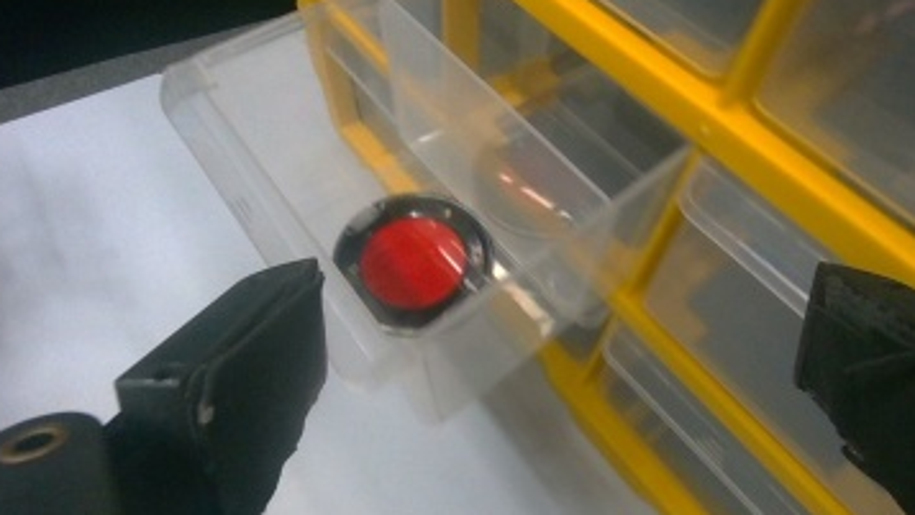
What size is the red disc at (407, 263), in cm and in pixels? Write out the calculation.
Real size ≈ 4.1 cm
Endpoints: (360, 263), (465, 263)
Size in the image = 465 - 360 = 105 px
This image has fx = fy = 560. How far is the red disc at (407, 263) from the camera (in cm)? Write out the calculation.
Distance = focal length · real size / size in the image = 560 · 4.1 / 105 = 21.9 cm
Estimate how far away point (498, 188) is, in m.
0.199
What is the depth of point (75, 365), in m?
0.311
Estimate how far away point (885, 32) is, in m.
0.113
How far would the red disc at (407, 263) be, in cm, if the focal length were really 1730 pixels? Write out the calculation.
Distance = focal length · real size / size in the image = 1730 · 4.1 / 105 = 67.6 cm
